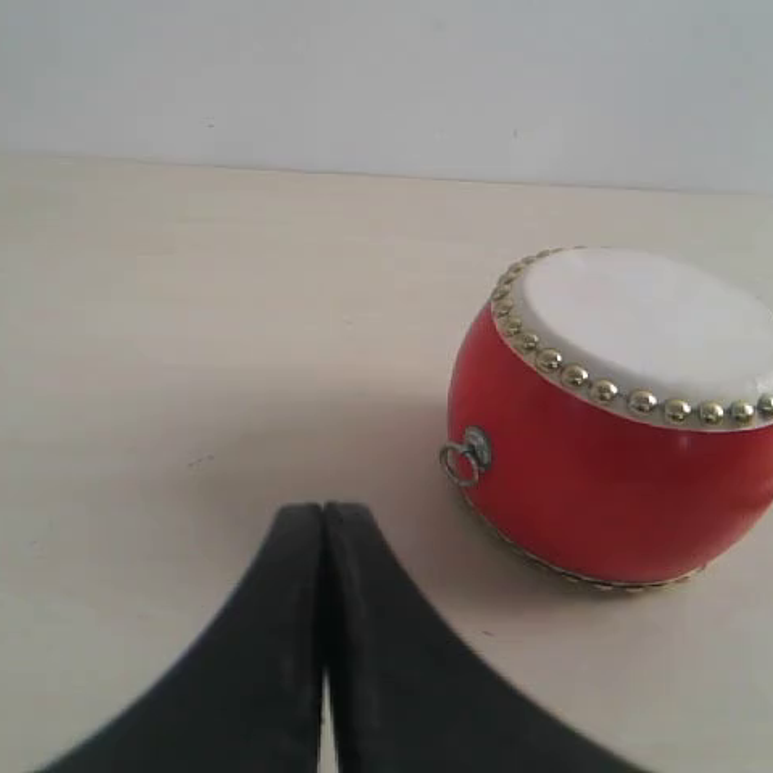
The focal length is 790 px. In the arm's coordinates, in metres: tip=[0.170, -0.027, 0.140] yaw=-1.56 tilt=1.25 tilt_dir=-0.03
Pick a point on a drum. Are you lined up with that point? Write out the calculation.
Drum: at (624, 419)
Where the gripper would land if lowered straight down: below the image
Error right in the image ~ 0.117 m
Error up in the image ~ 0.129 m
Image right, in the arm's axes = (cos(yaw), sin(yaw)) = (cos(-1.56), sin(-1.56)) = (0.011, -1.000)
Image up, in the arm's axes = (-sin(yaw), cos(yaw)) = (1.000, 0.011)
Move = error right * image right + error up * image up = 0.117 * (0.011, -1.000) + 0.129 * (1.000, 0.011) = (0.130, -0.116) m
Target = tip + move = (0.170, -0.027) + (0.130, -0.116) = (0.300, -0.143) m
Length of the move = sqrt(0.130**2 + (-0.116)**2) = 0.174 m
Lined up (within 0.02 m)? 0.174 >= 0.02, so no
